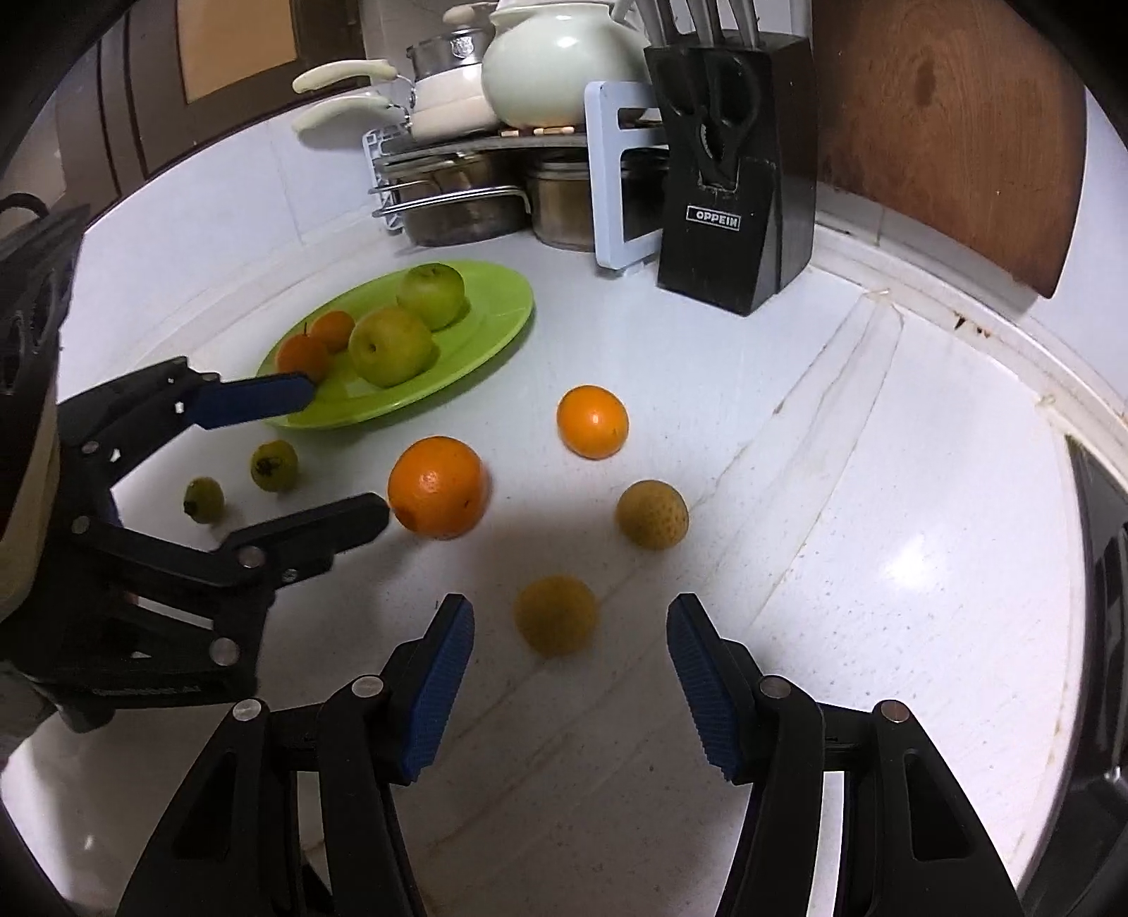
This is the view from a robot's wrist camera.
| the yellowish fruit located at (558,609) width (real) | 2.8 cm |
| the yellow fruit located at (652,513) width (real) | 2.8 cm |
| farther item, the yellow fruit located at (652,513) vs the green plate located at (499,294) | The green plate |
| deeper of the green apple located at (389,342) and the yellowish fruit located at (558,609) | The green apple |
